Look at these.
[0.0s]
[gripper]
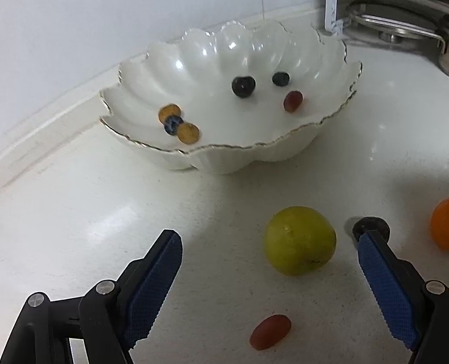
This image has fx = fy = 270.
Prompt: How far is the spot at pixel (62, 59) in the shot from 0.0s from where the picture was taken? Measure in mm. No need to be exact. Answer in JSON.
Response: {"value_mm": 291}

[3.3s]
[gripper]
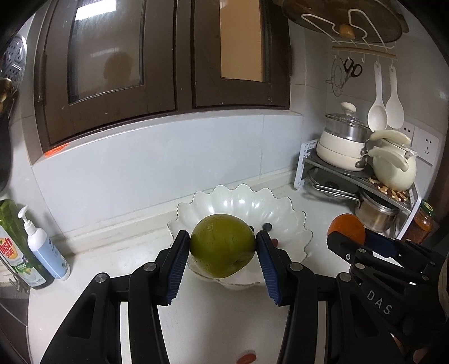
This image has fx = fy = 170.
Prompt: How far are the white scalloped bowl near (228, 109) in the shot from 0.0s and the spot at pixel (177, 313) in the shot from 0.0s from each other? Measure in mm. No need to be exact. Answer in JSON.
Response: {"value_mm": 231}

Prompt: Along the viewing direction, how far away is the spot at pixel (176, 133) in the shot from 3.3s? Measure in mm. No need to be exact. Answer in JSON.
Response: {"value_mm": 342}

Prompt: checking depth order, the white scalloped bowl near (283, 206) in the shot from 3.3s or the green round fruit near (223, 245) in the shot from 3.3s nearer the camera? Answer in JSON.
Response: {"value": "green round fruit"}

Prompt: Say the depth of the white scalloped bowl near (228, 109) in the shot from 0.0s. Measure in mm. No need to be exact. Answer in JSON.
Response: {"value_mm": 316}

